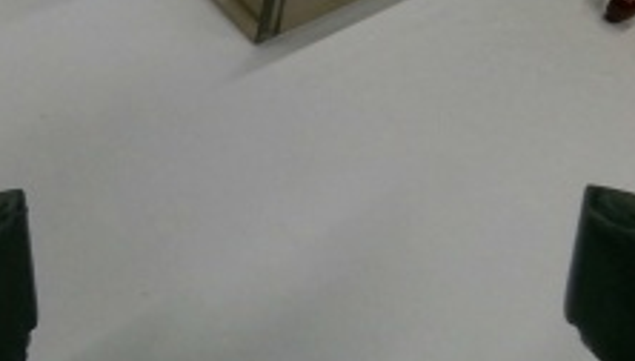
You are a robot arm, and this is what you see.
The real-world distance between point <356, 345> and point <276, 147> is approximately 5.6 cm.
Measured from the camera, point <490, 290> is 15.1 cm away.
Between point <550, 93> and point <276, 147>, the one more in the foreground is point <276, 147>.
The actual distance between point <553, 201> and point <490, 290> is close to 3.5 cm.
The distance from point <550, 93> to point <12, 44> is 15.9 cm.
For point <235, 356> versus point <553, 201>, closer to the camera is point <235, 356>.
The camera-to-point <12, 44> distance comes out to 16.7 cm.
